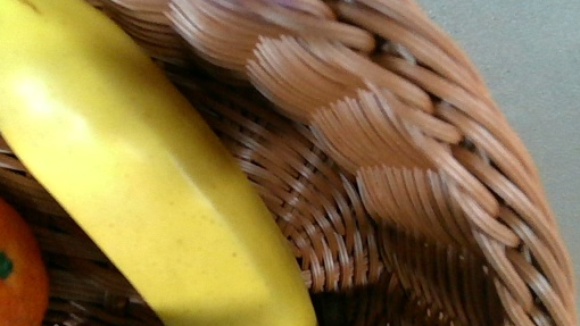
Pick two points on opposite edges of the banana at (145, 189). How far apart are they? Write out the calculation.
Physical span ≈ 3.4 cm
Edges: (86, 231), (218, 139)
Span in pixels = √((218 - 86)² + (231 - 139)²) = 161 px
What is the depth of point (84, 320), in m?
0.164
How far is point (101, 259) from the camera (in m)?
0.152
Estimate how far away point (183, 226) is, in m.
0.093
